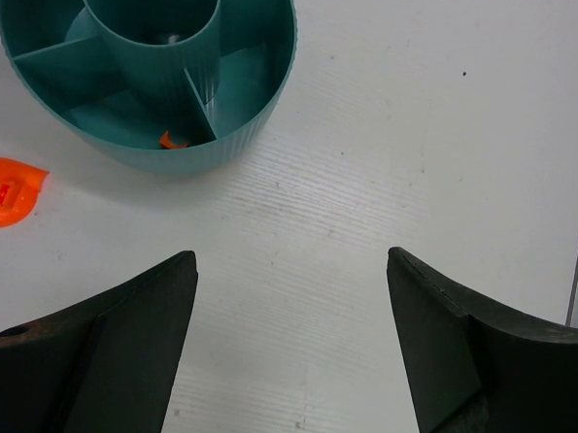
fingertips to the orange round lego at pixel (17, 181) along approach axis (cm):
10
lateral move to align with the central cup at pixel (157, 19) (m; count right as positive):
-0.09
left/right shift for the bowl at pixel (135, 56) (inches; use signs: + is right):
-3
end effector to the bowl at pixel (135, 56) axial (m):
0.09
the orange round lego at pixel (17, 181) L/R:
left
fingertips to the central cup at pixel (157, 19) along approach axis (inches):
7
